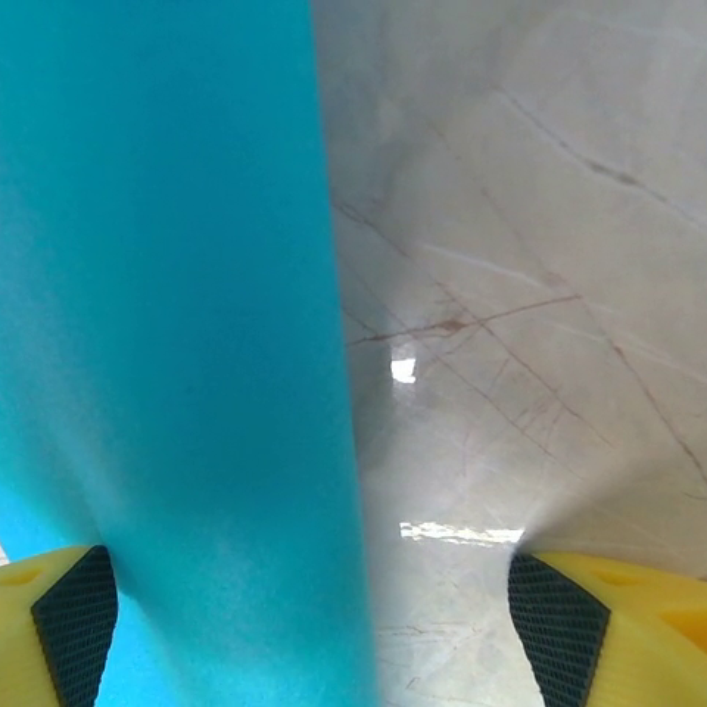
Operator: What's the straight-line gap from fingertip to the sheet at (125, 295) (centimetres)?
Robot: 5
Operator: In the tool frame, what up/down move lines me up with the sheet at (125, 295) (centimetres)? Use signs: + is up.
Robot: 5
